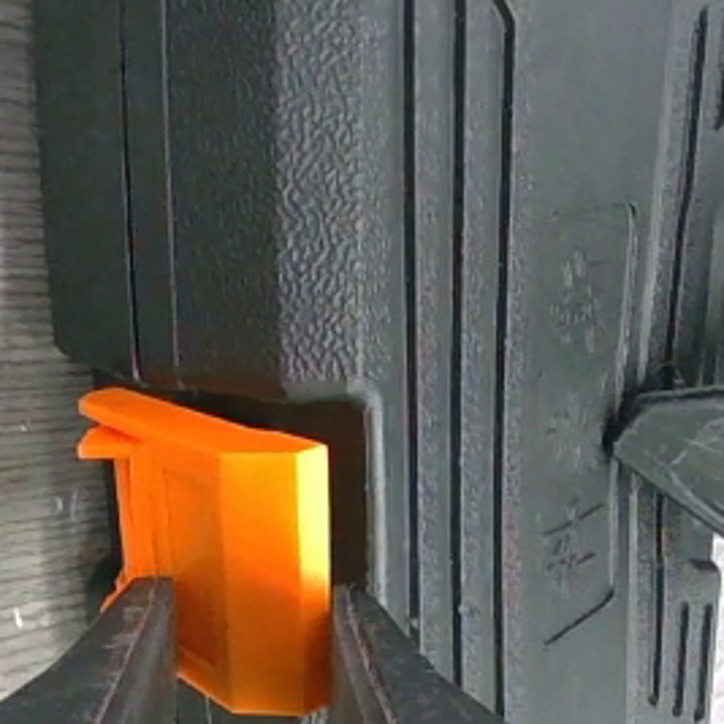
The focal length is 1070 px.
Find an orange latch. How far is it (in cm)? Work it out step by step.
Location: (220, 497)
Edge pixels: (204, 416), (204, 692)
Apparent size = 692 - 416 = 276 px
Real size ~ 3.8 cm
Distance = focal length * real size / apparent size = 1070 * 3.8 / 276 = 14.7 cm
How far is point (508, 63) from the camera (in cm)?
15.4
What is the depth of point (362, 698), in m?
0.101
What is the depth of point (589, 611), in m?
0.202
